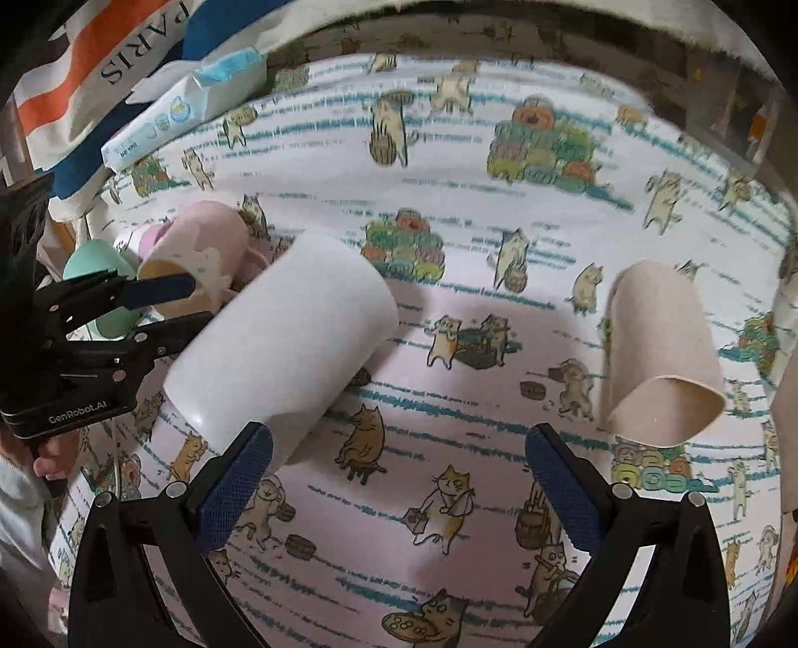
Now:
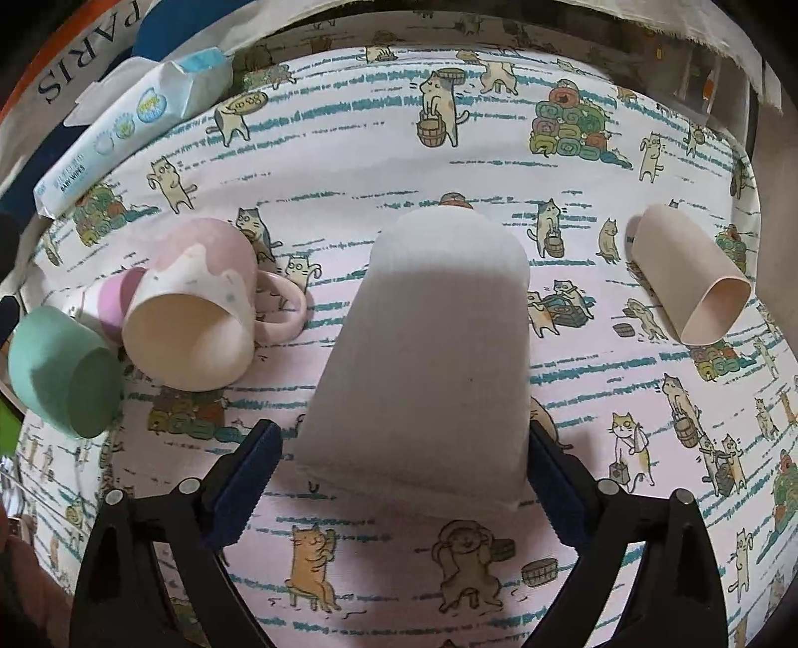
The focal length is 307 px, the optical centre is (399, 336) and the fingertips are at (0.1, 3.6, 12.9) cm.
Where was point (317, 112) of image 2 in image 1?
[291, 129]
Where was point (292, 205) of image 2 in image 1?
[279, 199]
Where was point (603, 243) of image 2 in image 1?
[579, 289]
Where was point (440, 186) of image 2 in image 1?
[396, 201]
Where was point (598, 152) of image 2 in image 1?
[582, 185]
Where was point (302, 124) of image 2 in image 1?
[281, 137]
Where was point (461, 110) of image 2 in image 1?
[410, 131]
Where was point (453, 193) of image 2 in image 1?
[409, 209]
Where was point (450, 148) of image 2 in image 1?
[400, 168]
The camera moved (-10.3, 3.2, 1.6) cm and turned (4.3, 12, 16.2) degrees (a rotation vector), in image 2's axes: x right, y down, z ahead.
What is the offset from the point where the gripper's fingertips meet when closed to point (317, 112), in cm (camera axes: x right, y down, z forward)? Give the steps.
Match in image 1: (291, 129)
Lens distortion: too large to triangulate
Depth by eye ≈ 14.9 cm
Right of the camera ≈ -5.1 cm
Down from the camera ≈ -14.0 cm
Offset = (right, down, depth) − fingertips = (-5.1, -14.0, 14.9) − (0.1, 3.6, 12.9) = (-5.2, -17.6, 2.0) cm
If I closed now, would that point be between the fingertips? no
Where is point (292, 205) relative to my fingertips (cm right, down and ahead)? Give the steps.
Match in image 1: (279, 199)
Lens distortion: too large to triangulate
Depth by eye ≈ 19.9 cm
Right of the camera ≈ -7.8 cm
Down from the camera ≈ -9.5 cm
Offset = (right, down, depth) − fingertips = (-7.8, -9.5, 19.9) − (0.1, 3.6, 12.9) = (-7.9, -13.1, 7.0) cm
If I closed now, would that point be between the fingertips? no
